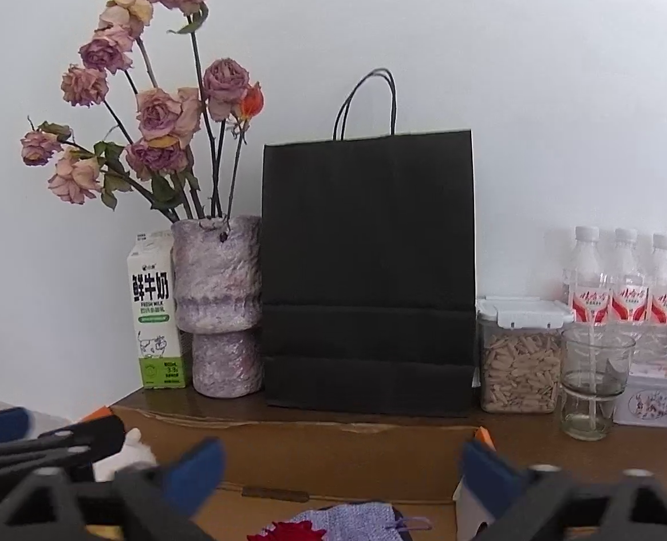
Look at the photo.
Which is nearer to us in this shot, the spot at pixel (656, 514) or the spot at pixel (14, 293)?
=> the spot at pixel (656, 514)
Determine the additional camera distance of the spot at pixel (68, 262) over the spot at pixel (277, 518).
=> about 18.0 in
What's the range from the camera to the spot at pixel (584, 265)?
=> about 18.6 in
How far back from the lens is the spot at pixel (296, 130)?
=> about 23.3 in
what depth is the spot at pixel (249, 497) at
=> about 12.2 in
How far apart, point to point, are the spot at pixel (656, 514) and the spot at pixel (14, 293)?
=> about 43.7 in
